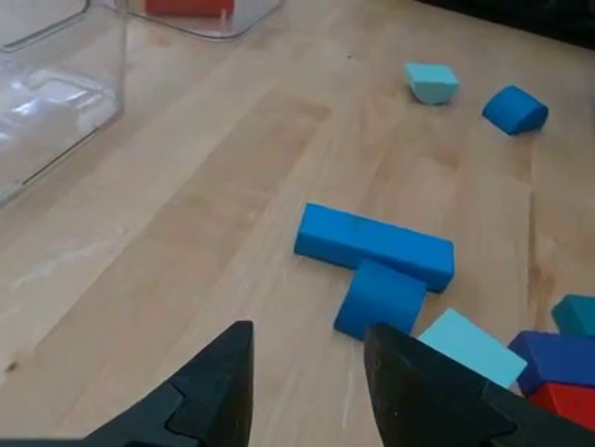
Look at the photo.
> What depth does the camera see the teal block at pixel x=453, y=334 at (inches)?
The teal block at pixel x=453, y=334 sits about 7 inches away.
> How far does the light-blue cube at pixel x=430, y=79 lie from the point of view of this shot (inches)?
It's roughly 14 inches from the lens.
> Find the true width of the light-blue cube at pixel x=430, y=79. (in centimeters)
About 4 centimeters.
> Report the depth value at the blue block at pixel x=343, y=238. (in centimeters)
Somewhere near 22 centimeters.
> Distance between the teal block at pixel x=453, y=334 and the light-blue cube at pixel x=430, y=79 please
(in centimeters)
roughly 23 centimeters
